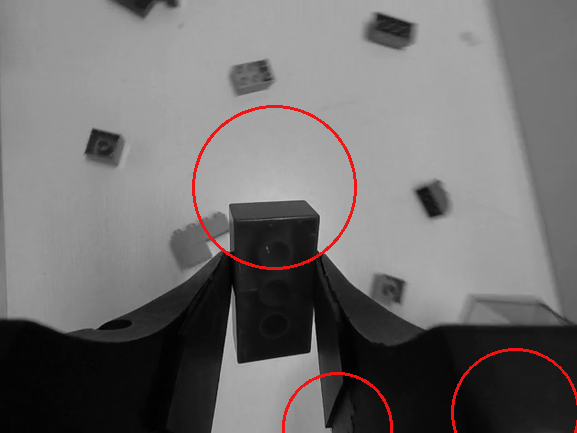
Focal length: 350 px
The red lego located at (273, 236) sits 5.0 inches from the camera.
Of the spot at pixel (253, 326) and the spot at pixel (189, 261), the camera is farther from the spot at pixel (189, 261).
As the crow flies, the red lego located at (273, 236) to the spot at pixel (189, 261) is 10.9 inches.
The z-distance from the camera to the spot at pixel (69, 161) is 15.8 inches.
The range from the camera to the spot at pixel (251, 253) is 5.1 inches.
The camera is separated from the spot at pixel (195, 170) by 17.0 inches.
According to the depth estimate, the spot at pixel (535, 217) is 20.7 inches from the camera.
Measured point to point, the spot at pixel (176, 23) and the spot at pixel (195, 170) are 7.9 inches apart.
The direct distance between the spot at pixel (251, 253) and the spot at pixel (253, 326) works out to 1.2 inches.
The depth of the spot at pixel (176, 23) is 17.9 inches.
